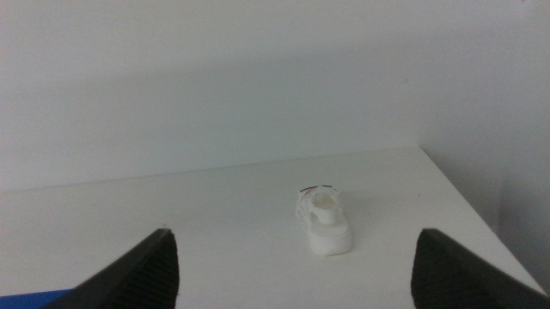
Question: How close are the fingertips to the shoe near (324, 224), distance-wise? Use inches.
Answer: 12.0in.

